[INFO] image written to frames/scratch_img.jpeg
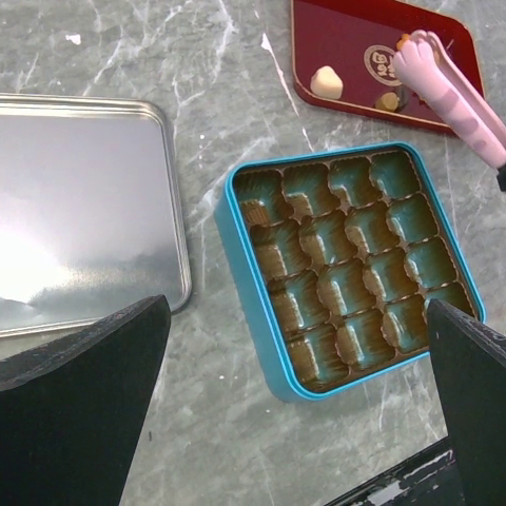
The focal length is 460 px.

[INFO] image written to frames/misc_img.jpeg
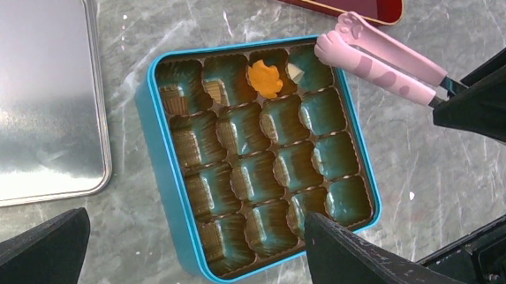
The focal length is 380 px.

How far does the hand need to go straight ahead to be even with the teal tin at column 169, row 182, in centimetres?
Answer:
around 10.5 centimeters
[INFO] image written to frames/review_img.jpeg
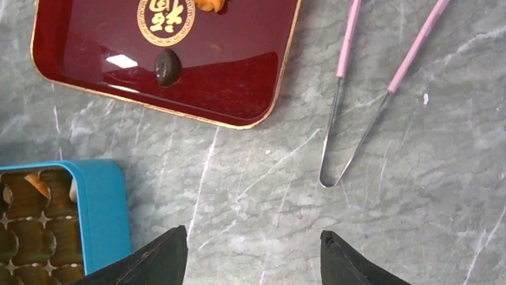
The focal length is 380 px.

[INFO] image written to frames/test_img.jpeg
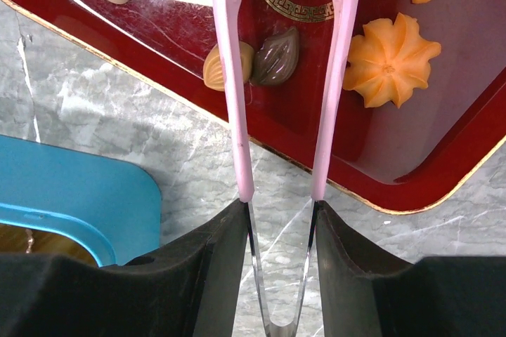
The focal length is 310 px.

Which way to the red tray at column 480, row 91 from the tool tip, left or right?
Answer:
right
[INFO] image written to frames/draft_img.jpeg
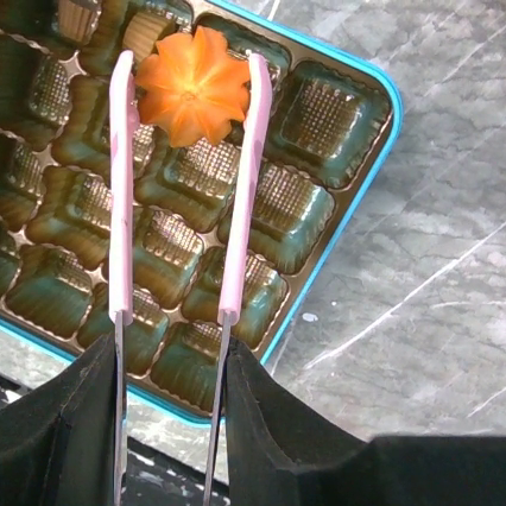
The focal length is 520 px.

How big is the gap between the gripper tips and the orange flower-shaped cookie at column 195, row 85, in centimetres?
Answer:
around 9.1 centimeters
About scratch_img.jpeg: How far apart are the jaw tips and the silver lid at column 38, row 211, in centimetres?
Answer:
around 27.9 centimeters
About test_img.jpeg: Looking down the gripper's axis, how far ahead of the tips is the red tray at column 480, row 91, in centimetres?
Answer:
around 4.7 centimeters
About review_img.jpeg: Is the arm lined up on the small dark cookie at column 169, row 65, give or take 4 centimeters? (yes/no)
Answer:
no
